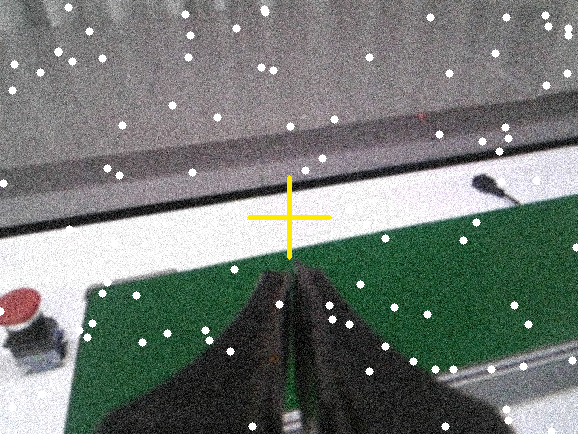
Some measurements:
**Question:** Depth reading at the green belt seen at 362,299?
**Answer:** 0.36 m

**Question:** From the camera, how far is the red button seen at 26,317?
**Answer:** 0.37 m

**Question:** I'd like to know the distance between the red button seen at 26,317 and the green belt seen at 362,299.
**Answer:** 0.28 m

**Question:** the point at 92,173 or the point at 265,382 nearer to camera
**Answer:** the point at 265,382

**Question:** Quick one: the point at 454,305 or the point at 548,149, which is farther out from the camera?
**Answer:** the point at 548,149

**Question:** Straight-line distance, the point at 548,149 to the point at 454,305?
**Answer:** 0.44 m

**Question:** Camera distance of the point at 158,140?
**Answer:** 0.55 m

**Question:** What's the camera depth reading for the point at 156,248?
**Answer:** 0.53 m

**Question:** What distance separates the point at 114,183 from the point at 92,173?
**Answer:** 0.03 m

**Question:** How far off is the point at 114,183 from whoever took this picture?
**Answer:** 0.55 m

